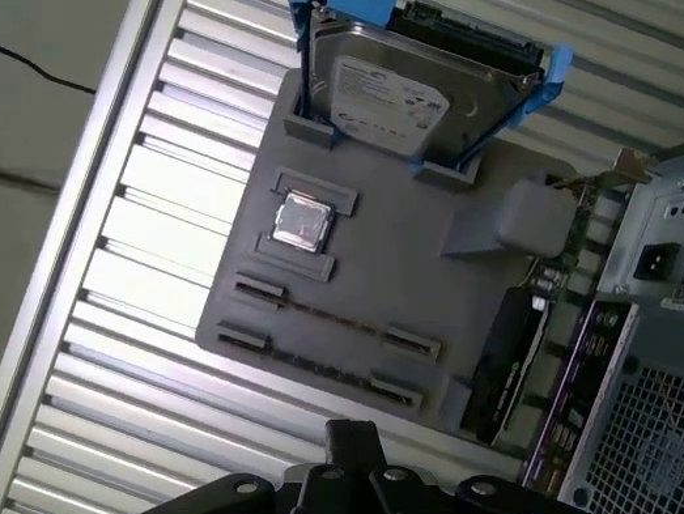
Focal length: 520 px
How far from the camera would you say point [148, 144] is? 363 mm
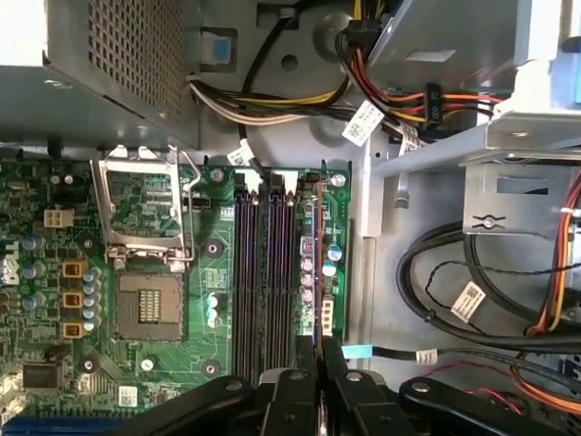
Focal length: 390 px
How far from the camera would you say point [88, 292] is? 224 mm
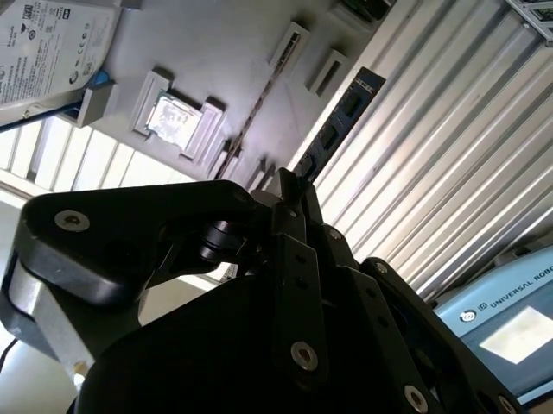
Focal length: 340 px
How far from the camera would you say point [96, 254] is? 69 mm
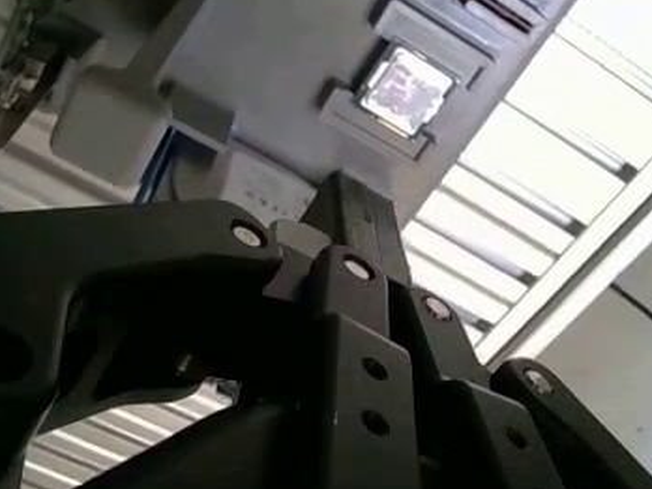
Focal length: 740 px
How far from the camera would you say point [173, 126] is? 322 mm
